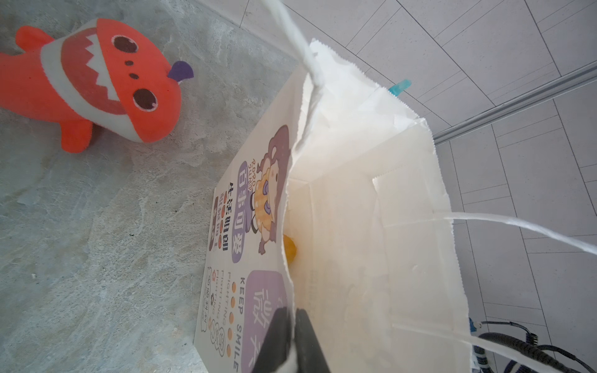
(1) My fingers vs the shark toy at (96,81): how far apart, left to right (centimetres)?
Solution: Left 19.4 cm.
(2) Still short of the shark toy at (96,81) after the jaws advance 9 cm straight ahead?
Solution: Yes.
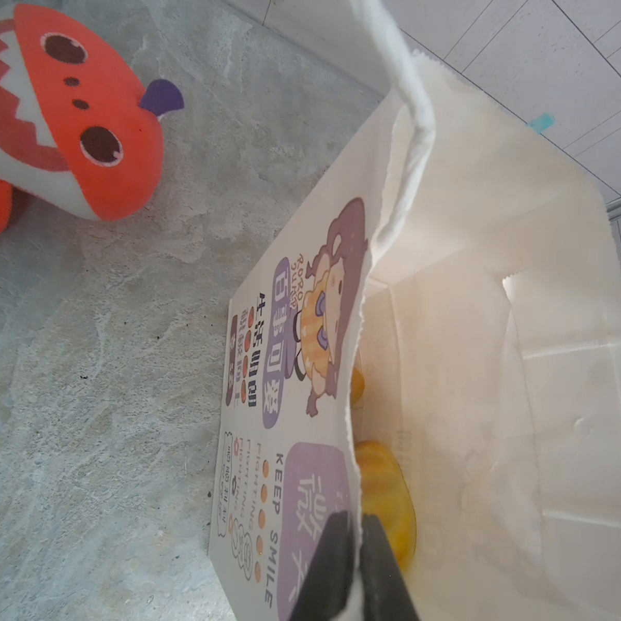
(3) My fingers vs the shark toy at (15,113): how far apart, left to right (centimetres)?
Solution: Left 20.0 cm.
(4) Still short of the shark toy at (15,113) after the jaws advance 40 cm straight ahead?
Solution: No.
